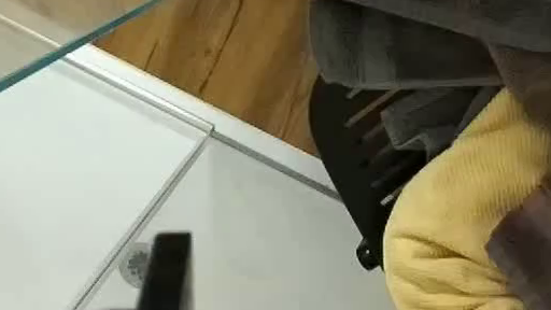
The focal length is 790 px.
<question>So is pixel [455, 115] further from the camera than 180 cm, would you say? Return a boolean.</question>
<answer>false</answer>
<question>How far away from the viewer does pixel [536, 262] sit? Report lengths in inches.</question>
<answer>33.6 in</answer>
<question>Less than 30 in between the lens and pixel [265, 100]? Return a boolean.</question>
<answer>false</answer>
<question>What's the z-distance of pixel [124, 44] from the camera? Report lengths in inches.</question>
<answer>63.0 in</answer>
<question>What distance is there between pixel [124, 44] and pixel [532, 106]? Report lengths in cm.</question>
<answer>97.2 cm</answer>
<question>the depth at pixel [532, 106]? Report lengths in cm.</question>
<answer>83.7 cm</answer>
